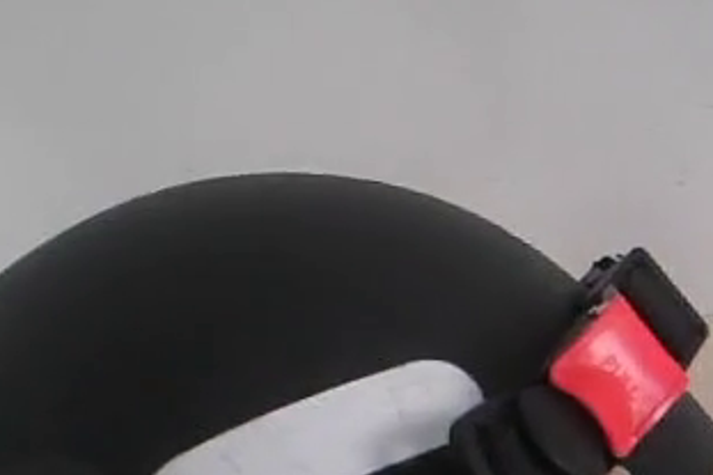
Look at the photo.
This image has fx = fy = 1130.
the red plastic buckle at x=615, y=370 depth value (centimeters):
21.4
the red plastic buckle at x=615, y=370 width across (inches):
0.9
